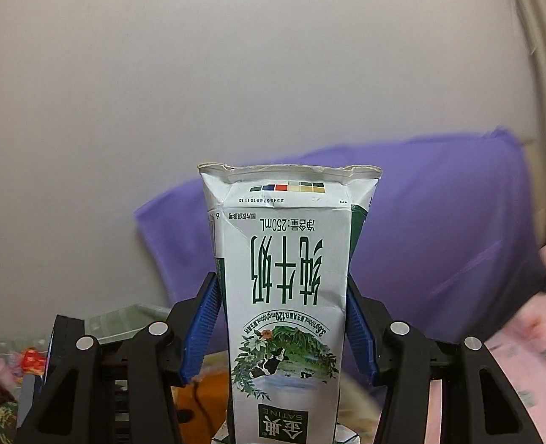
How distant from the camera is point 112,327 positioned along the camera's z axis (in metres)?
0.387

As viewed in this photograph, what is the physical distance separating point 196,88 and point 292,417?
0.435 meters

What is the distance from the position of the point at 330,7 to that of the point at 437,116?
39.8cm

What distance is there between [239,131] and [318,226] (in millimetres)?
359

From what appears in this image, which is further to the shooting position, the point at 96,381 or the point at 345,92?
the point at 345,92

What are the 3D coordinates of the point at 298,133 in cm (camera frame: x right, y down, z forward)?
(4.7, -15.9, 45.1)

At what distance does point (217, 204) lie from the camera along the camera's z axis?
105 millimetres

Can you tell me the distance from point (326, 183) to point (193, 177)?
346mm

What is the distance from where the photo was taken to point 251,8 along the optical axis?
1.159 feet

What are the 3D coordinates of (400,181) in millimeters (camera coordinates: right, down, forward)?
(226, -71, 418)

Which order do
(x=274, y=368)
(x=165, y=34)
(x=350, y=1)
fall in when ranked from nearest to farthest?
(x=274, y=368) → (x=165, y=34) → (x=350, y=1)

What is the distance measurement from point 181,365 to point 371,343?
0.061 metres

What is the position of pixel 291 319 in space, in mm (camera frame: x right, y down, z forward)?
(7, 39, 99)

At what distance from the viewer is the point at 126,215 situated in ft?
1.280

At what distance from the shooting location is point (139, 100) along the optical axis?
346 mm

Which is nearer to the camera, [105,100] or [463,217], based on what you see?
[105,100]

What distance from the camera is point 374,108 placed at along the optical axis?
48.8 cm

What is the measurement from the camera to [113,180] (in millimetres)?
368

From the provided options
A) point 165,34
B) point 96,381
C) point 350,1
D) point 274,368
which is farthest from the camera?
point 350,1

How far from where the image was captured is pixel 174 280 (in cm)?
36.6

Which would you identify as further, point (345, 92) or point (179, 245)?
point (345, 92)

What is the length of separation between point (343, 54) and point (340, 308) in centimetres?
51.5

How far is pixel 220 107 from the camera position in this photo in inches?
15.54
